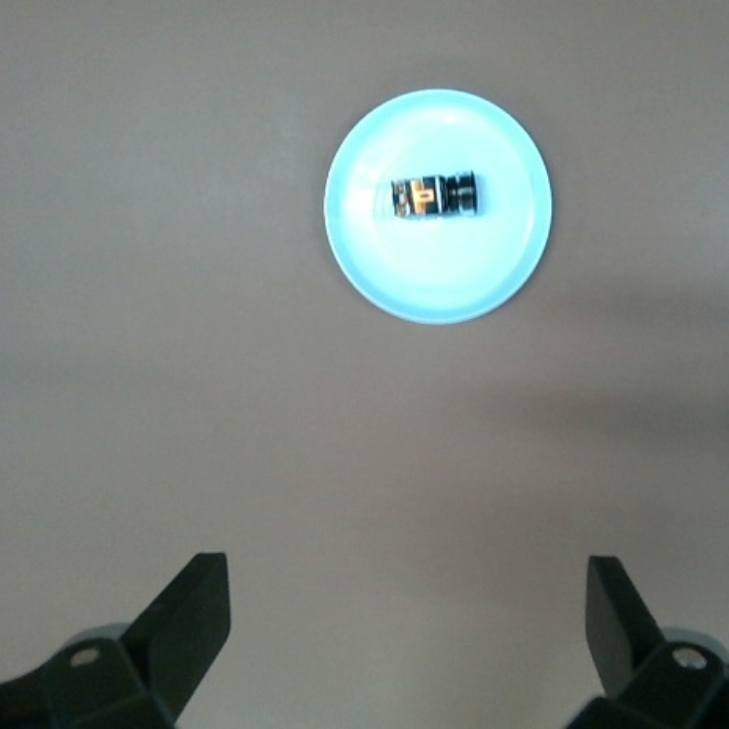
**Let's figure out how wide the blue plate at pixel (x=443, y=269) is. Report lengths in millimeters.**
about 185 mm

